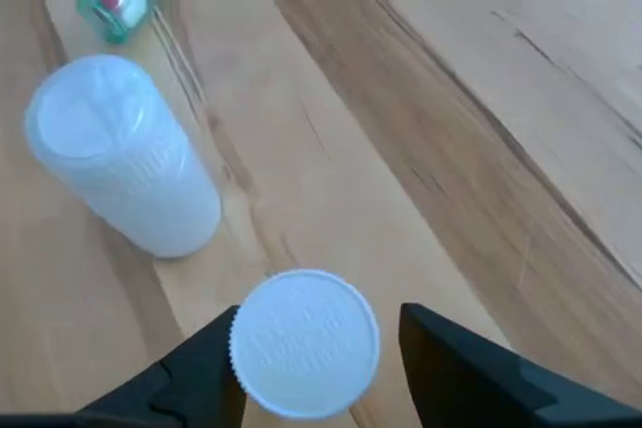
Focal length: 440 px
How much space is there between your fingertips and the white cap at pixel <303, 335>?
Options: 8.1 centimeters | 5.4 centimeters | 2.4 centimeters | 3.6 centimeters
3.6 centimeters
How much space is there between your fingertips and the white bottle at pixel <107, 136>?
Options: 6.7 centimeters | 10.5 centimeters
6.7 centimeters
